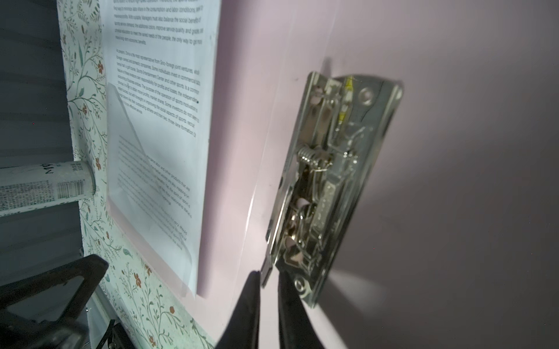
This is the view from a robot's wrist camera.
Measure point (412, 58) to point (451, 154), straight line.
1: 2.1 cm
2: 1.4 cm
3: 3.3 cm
3
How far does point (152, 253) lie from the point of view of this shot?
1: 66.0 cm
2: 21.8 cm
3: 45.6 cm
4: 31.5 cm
2
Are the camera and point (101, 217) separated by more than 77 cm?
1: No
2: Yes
1
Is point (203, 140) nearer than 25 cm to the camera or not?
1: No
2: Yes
2
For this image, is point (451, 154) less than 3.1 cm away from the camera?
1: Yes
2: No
2
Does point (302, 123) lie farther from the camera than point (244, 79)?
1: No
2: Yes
1
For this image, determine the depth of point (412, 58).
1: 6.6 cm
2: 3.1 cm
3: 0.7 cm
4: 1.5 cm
1
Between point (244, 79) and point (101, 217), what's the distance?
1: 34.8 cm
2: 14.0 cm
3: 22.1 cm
1
